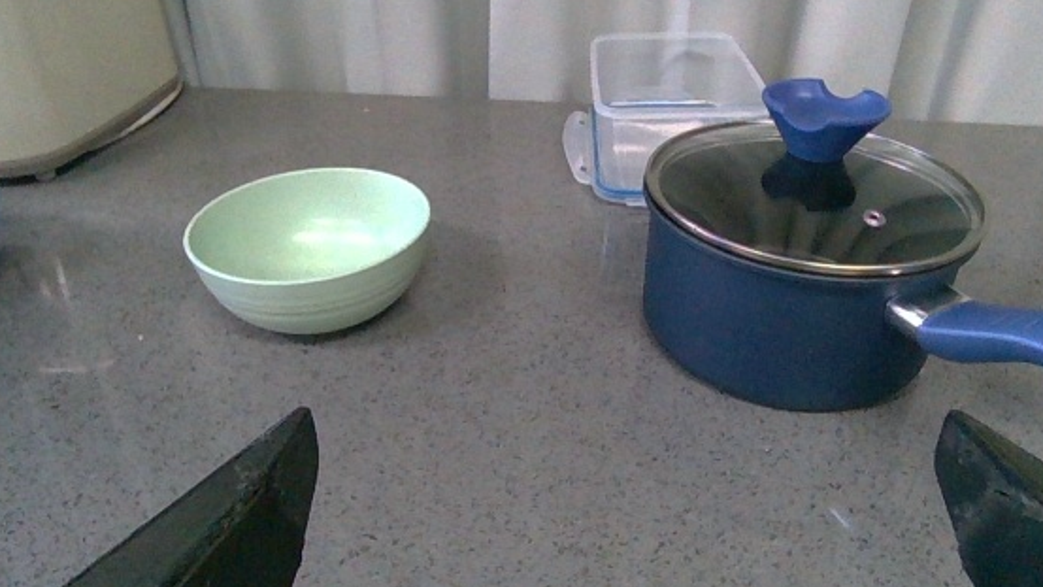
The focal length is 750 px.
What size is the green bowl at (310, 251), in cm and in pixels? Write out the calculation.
Physical size ~ 12.7 cm
Edges: (185, 251), (425, 251)
Size in the image = 425 - 185 = 240 px
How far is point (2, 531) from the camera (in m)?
0.31
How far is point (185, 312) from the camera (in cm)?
44.7
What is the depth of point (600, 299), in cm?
46.2
